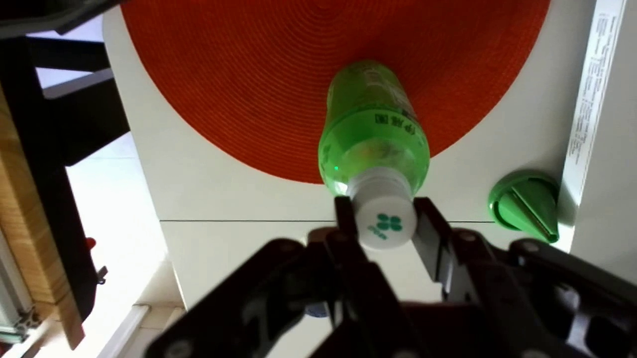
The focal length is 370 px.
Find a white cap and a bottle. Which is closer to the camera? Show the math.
White cap: pixel (379, 190), depth ≈ 16.7 cm
Bottle: pixel (372, 144), depth ≈ 19.8 cm
Depths: 16.7 < 19.8
Answer: white cap
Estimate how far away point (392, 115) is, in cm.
20.9
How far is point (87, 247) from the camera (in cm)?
57.3
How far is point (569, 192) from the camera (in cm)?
33.6
